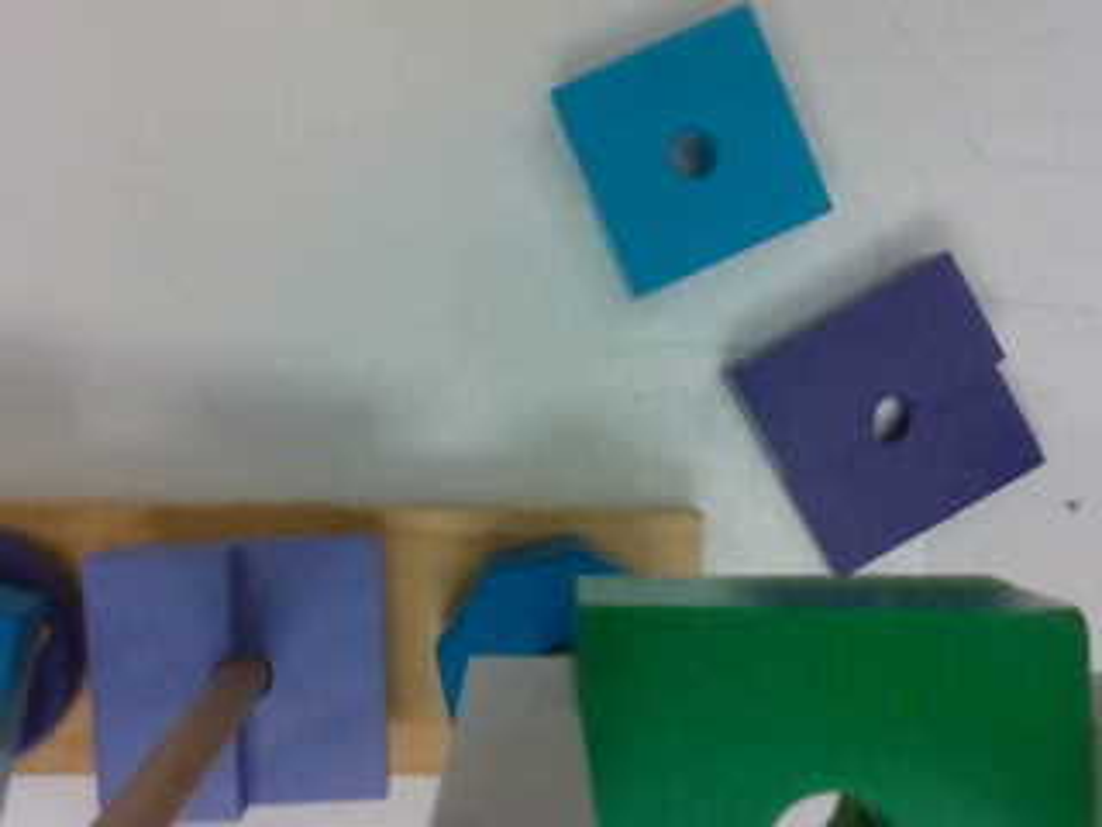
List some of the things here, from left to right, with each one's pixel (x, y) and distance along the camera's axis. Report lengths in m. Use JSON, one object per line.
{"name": "blue square block", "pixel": [22, 615], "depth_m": 0.276}
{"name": "purple block", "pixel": [160, 618], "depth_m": 0.294}
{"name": "wooden peg board", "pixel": [428, 556], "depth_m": 0.338}
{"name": "blue octagonal block", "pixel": [521, 601], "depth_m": 0.311}
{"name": "blue square block", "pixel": [693, 153], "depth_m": 0.346}
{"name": "purple block", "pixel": [886, 418], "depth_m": 0.360}

